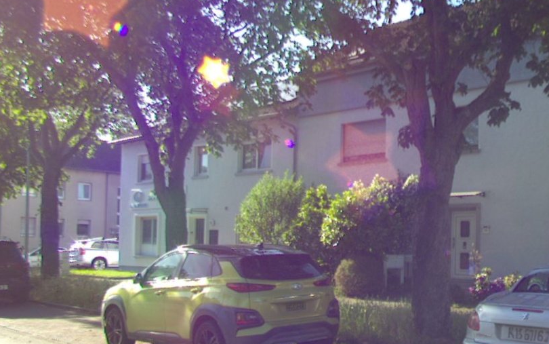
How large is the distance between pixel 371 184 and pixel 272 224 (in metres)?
3.88

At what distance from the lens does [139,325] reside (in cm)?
987

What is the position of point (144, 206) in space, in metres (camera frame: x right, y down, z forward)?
(-5.75, 1.59, 32.70)

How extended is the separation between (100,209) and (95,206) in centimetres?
45

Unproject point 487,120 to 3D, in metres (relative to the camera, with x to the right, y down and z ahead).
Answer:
(3.04, -0.74, 9.38)

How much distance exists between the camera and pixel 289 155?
25339 mm

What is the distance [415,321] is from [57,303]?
11468 millimetres

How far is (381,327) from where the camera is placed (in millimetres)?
9424

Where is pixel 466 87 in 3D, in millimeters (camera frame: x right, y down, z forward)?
(2848, -1236, 9839)

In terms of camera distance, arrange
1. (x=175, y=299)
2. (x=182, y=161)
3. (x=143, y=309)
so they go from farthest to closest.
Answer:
(x=182, y=161) > (x=143, y=309) > (x=175, y=299)

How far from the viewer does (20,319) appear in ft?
49.2

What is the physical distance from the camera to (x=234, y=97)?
18.0 meters

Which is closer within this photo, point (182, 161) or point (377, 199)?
point (182, 161)

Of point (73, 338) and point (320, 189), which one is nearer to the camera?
point (73, 338)

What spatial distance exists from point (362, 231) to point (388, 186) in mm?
2357

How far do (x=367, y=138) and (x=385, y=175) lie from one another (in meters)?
1.63

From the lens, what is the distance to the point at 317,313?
866 cm

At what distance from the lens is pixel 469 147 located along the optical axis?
393 inches

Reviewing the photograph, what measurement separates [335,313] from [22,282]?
1123cm

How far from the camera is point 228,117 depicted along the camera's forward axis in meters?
17.3

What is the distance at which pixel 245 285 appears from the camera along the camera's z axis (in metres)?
8.30

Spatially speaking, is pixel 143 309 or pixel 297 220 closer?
pixel 143 309

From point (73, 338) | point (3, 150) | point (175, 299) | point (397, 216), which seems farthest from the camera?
point (3, 150)
